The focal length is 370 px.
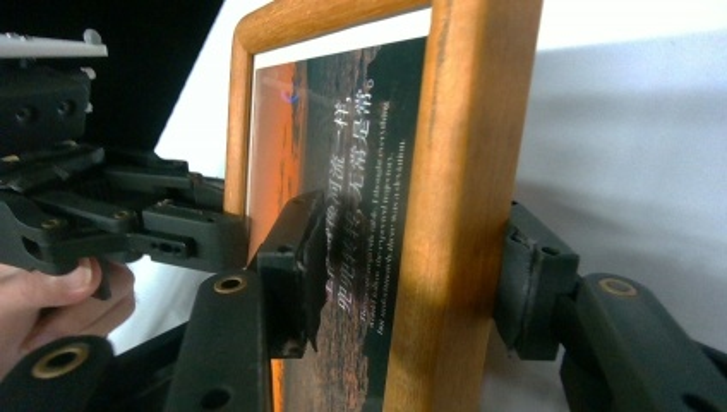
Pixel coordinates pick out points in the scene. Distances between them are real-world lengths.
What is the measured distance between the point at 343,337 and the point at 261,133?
0.083m

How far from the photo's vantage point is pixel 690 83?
110 mm

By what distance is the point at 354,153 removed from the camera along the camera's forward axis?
0.288 ft

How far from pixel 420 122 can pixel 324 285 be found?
0.047m

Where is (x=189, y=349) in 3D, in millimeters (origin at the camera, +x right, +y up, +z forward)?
(-25, -21, 54)

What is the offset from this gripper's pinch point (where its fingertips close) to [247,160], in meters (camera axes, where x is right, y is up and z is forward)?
(-0.056, 0.025, 0.040)

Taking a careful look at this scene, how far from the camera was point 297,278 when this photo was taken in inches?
2.85

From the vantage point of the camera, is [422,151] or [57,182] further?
[57,182]

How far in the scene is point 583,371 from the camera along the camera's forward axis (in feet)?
0.213

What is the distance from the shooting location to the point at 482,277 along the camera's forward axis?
0.075m

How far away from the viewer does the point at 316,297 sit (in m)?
0.083

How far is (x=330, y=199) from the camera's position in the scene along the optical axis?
0.096m

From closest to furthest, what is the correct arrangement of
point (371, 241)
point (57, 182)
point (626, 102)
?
point (371, 241), point (626, 102), point (57, 182)

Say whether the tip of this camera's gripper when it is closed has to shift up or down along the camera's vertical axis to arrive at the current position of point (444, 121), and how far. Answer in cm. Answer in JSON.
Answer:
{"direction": "up", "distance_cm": 2.1}

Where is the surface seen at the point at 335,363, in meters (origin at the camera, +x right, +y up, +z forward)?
(-0.008, -0.048, 0.112)

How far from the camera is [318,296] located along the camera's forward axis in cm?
8.5

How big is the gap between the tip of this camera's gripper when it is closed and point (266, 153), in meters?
0.060

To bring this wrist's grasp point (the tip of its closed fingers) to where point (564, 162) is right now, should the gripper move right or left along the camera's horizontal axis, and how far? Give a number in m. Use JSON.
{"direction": "right", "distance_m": 0.060}

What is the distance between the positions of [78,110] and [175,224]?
0.321 feet

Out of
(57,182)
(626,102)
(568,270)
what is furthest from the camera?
(57,182)

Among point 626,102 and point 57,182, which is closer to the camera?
point 626,102

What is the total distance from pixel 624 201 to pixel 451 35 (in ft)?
0.275

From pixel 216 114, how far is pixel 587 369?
0.378 meters

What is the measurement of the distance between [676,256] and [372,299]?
0.268 ft

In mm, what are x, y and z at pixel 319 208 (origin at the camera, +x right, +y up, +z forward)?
(-11, -1, 94)

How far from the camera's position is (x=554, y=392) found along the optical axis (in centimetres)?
10.0

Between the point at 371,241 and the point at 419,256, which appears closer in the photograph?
the point at 419,256
